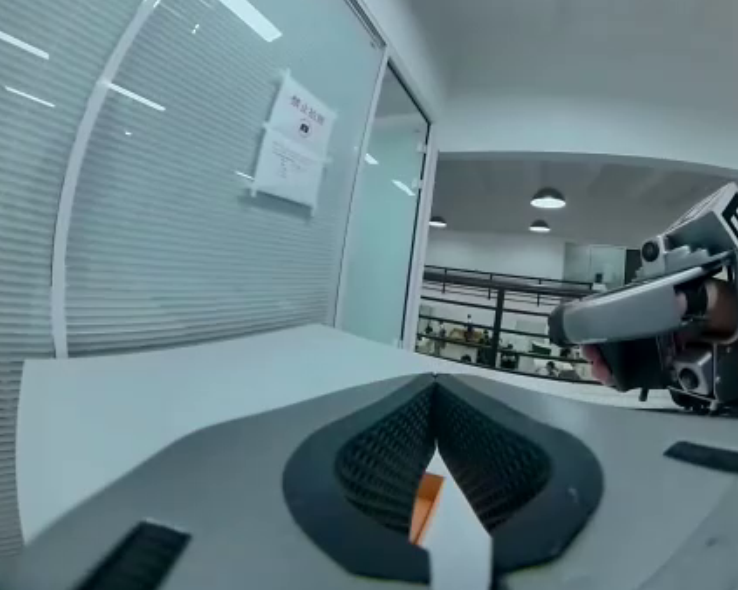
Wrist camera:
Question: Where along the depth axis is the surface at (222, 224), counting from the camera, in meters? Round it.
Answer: 0.82 m, roughly.

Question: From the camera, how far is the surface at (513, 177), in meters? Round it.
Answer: The camera is 4.18 m from the surface at (513, 177).

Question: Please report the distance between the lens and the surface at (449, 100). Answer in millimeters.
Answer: Looks like 1990 mm.

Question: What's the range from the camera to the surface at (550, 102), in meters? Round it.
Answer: 1.50 m from the camera.

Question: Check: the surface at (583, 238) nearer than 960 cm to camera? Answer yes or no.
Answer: Yes.

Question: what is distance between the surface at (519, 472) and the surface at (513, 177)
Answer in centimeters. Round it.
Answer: approx 543 cm

